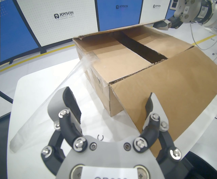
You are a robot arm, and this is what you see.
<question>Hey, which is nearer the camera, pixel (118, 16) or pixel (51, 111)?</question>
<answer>pixel (51, 111)</answer>
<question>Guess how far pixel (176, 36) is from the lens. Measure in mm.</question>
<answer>2382</answer>
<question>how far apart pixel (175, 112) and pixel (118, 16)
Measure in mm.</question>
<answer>2999</answer>
